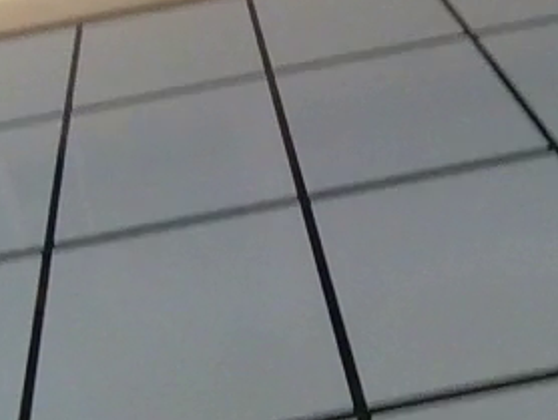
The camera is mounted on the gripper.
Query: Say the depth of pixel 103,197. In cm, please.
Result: 32 cm.
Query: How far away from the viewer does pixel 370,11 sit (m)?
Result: 0.42 m.
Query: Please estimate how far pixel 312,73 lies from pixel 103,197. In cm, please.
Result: 12 cm.
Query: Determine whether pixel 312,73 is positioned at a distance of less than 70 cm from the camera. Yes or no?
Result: Yes.
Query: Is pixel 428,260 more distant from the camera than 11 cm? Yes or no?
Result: Yes.
